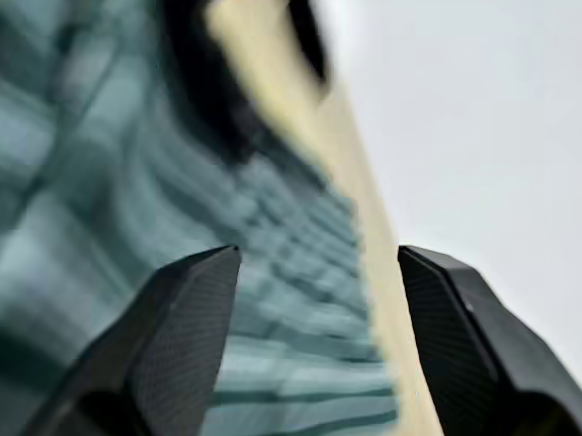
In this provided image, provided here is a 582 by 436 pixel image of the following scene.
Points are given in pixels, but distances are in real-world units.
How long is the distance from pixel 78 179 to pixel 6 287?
54mm

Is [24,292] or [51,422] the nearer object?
[51,422]

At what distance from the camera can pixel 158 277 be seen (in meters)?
0.070

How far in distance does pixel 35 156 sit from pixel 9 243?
0.038 m

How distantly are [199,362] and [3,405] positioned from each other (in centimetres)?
7.2

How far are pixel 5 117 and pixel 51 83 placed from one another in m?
0.030

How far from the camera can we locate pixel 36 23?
0.455 ft

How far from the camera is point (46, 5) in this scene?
14.5cm

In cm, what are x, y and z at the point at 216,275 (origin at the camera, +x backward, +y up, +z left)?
(-8.3, -1.6, 2.1)

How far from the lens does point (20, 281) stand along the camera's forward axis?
0.347 feet

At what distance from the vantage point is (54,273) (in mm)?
117

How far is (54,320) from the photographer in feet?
0.363

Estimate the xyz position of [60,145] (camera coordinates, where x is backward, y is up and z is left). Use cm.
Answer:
(-13.4, 3.2, 10.0)

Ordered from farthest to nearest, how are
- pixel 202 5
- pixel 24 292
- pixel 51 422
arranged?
pixel 202 5
pixel 24 292
pixel 51 422

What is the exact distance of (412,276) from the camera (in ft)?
0.290

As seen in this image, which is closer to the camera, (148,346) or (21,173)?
(148,346)

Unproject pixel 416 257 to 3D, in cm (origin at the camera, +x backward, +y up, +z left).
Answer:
(-8.6, -1.1, -3.5)

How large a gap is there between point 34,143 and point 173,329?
0.116m

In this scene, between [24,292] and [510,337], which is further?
[24,292]

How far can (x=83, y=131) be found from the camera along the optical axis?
0.145 meters

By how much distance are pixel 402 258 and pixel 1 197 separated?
0.465 ft

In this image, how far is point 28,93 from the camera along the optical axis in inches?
5.06

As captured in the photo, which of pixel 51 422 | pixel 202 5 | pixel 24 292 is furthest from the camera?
pixel 202 5
